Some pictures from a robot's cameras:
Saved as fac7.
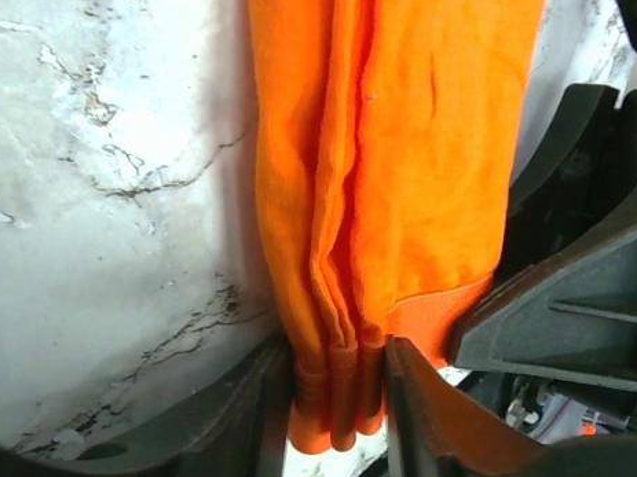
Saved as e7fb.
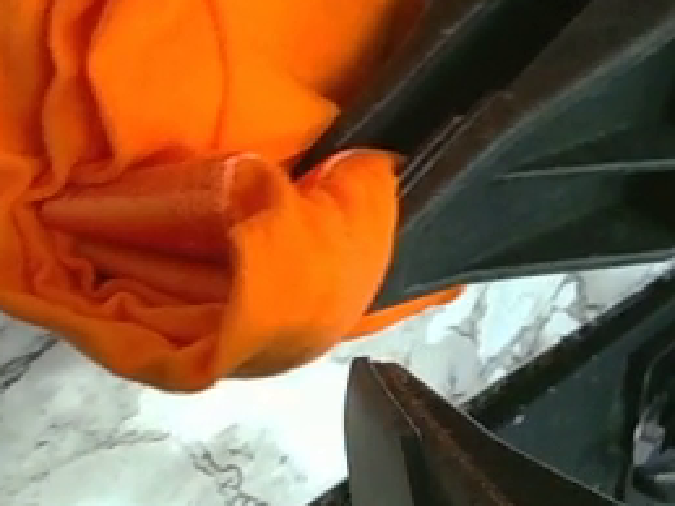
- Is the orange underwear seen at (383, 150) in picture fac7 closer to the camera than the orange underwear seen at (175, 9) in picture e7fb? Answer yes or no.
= Yes
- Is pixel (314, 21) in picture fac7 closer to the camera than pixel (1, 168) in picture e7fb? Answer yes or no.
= Yes
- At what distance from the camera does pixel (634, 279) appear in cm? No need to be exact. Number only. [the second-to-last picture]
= 17
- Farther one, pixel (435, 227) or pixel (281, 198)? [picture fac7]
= pixel (435, 227)
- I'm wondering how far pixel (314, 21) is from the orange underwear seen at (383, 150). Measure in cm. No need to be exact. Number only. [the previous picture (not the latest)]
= 3
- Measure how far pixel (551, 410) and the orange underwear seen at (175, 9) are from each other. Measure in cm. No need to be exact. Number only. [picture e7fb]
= 27
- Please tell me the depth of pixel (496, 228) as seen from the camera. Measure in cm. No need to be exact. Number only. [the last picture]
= 20
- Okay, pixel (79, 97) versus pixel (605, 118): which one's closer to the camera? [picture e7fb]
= pixel (79, 97)
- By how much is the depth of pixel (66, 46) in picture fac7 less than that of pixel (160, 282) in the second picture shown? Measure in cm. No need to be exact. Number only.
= 6
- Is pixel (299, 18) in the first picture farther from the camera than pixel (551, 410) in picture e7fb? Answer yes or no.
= No
